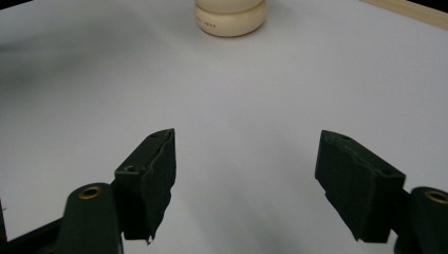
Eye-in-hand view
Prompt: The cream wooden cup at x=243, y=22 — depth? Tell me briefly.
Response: The camera is separated from the cream wooden cup at x=243, y=22 by 295 millimetres.

